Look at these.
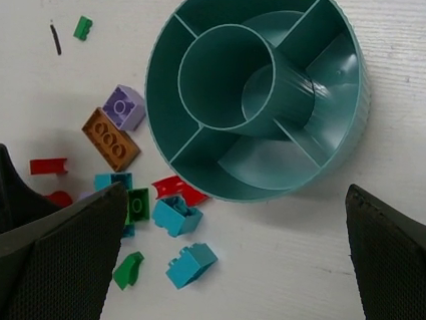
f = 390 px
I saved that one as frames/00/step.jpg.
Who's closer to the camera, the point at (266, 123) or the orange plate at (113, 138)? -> point at (266, 123)
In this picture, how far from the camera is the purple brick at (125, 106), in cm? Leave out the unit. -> 38.5
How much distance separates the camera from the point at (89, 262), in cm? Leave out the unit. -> 12.1
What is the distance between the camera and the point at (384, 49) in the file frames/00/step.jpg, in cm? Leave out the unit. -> 29.4
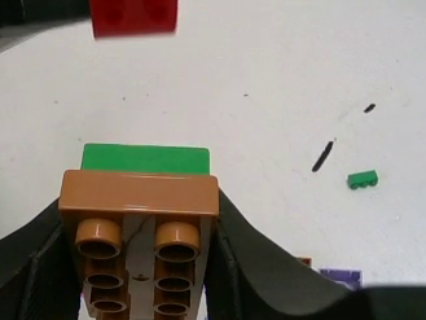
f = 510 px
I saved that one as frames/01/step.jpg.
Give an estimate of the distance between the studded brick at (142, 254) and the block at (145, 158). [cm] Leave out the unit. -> 2.3
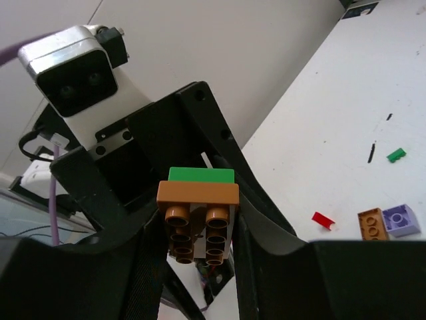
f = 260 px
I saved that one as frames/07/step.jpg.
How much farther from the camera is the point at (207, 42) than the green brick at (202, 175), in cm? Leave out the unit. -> 64.1
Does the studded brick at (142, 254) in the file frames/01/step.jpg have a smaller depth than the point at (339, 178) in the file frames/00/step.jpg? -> Yes
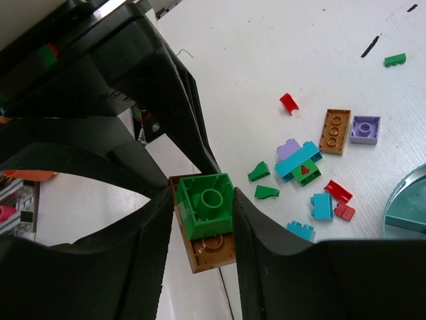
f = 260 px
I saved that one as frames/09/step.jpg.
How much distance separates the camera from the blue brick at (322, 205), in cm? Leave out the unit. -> 32.9
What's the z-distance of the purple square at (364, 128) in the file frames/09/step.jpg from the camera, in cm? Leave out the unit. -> 35.2
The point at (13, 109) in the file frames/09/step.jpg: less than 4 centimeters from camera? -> No
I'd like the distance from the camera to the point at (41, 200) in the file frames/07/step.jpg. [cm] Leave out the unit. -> 45.0
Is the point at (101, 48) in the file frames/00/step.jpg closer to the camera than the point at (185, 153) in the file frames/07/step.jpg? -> No
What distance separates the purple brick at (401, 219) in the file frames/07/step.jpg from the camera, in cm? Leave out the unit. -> 33.5
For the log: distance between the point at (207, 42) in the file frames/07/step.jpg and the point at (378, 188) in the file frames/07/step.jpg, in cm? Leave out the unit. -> 60.4
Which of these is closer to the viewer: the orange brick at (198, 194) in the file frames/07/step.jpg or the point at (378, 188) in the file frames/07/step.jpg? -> orange brick at (198, 194) in the file frames/07/step.jpg
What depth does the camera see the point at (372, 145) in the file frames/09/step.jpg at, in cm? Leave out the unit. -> 34.8
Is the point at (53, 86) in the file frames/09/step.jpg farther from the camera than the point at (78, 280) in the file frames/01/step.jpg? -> No
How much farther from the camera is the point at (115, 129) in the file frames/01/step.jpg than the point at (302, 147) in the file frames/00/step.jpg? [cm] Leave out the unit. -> 32.7
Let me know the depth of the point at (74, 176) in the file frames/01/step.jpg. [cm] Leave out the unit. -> 10.7
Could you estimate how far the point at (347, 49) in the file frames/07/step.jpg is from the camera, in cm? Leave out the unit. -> 65.2
